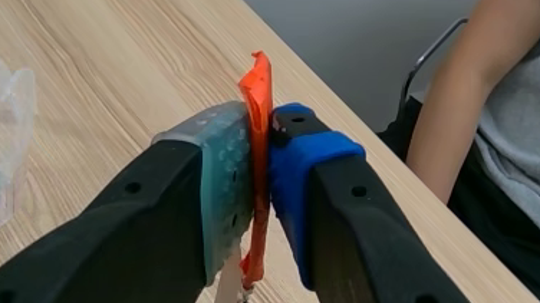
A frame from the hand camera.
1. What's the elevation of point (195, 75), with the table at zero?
0 mm
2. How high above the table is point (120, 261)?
350 mm
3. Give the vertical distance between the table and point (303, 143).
346 mm
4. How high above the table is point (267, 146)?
329 mm
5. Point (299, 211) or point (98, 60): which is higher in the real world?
point (299, 211)
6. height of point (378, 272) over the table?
364 mm
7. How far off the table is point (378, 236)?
362 mm
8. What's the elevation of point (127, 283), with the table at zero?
346 mm
